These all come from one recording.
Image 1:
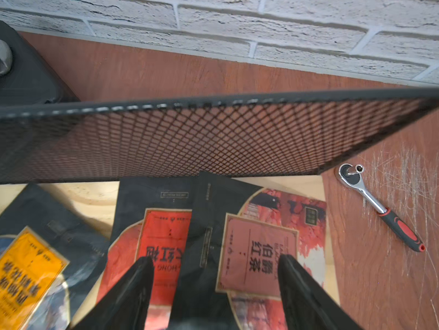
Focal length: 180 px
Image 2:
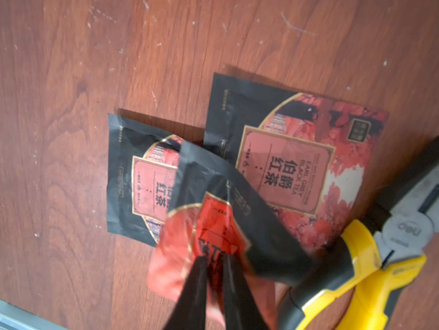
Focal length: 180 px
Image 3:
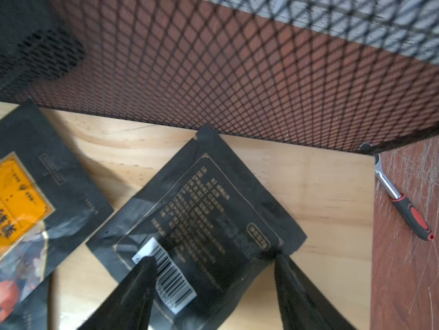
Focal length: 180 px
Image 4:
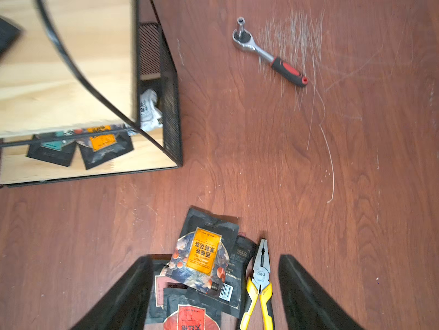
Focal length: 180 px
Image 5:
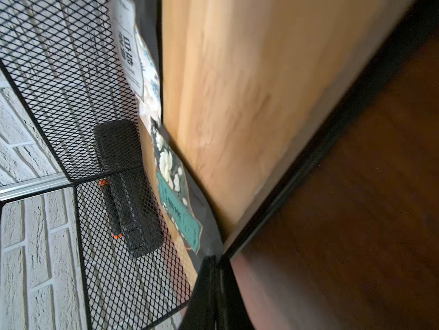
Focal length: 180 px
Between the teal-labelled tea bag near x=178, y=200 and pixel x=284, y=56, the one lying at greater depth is the teal-labelled tea bag near x=178, y=200.
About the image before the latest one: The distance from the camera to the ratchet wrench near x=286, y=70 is 30.5 cm.
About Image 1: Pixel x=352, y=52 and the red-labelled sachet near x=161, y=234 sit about 39.9 cm from each other.
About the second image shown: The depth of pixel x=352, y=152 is 9.8 cm.
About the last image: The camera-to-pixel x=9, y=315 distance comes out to 40.4 cm.
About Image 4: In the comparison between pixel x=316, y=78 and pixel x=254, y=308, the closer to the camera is pixel x=254, y=308.
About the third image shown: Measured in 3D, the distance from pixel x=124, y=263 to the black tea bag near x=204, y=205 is 4.7 cm.
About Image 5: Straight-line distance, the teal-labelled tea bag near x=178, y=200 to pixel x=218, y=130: 6.4 cm.
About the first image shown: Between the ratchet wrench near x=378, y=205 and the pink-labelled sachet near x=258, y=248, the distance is 27.2 cm.
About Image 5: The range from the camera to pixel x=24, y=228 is 48.8 cm.
